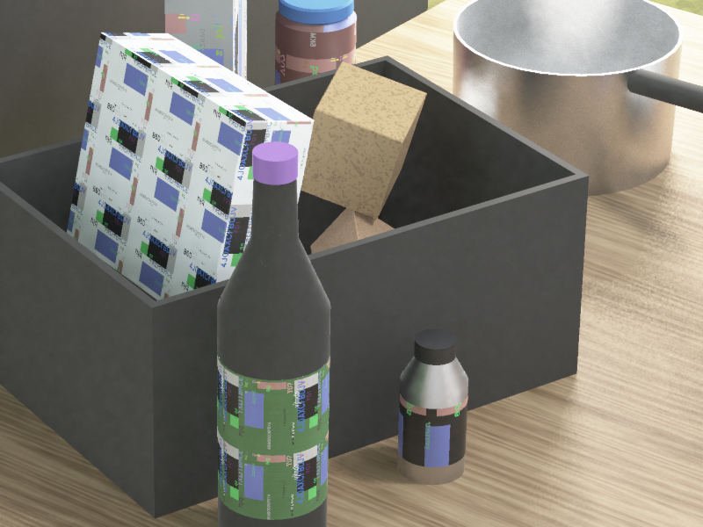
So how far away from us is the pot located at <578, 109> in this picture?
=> 8.5 feet.
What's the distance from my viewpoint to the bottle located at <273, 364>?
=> Maybe 6.7 feet.
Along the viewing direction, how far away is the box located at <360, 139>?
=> Its depth is about 7.5 feet.
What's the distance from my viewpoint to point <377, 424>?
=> 7.4 feet or so.
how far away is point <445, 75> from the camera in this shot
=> Roughly 9.3 feet from the viewpoint.
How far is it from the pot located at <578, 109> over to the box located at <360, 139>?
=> Estimated: 1.1 feet.
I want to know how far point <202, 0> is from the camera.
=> The depth is 7.8 feet.
